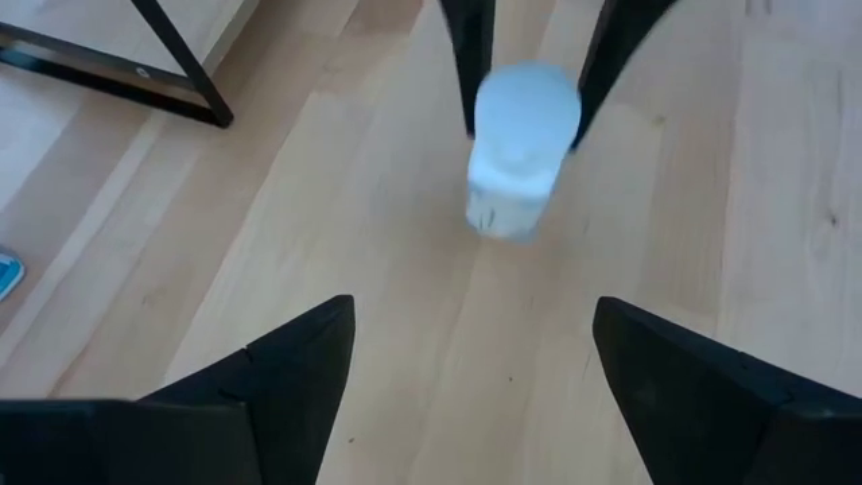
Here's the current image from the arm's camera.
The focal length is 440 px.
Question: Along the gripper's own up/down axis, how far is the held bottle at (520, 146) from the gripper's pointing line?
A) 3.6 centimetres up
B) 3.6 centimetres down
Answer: A)

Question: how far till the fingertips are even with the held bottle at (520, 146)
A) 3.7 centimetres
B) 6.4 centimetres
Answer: B)

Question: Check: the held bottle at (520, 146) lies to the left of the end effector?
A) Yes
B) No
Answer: B)

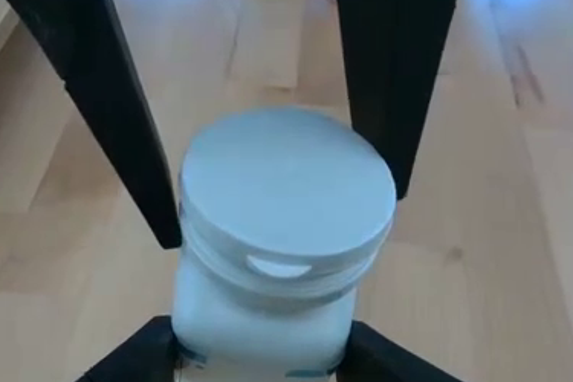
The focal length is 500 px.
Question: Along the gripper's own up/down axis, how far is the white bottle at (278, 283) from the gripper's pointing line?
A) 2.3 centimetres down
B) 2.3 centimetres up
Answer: B)

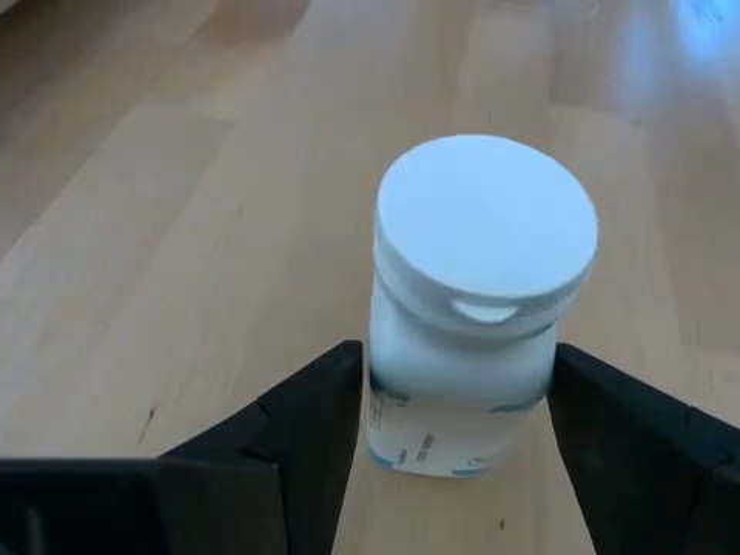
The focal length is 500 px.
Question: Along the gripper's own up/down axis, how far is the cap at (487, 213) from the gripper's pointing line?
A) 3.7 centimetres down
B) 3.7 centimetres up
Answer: B)

